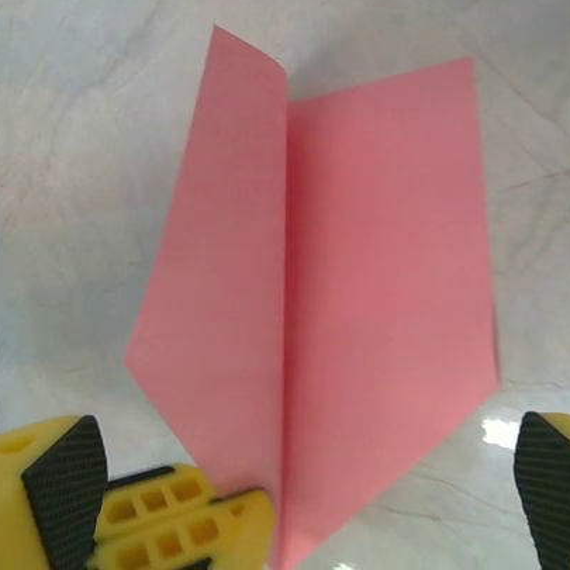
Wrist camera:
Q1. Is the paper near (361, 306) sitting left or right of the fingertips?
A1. right

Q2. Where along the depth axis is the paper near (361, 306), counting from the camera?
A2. 0.200 metres

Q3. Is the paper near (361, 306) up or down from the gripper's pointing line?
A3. down

